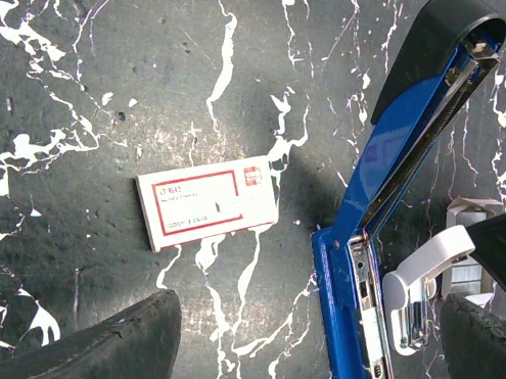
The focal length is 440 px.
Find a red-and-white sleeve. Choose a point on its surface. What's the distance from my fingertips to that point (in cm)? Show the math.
Where the fingertips would meet: pixel (308, 302), depth: about 14.9 cm
Red-and-white sleeve: pixel (209, 202), depth: about 23.0 cm
Forward = object depth - fingertip depth = 23.0 - 14.9 = 8.1 cm
Right of the fingertips: about -5.3 cm
Down from the fingertips: about -4.2 cm
Total distance = sqrt(forward^2 + right^2 + down^2) = sqrt(8.1^2 + (-5.3)^2 + (-4.2)^2) = 10.6 cm
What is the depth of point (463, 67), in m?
0.161
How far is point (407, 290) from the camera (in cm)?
28.9
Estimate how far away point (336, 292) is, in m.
0.275
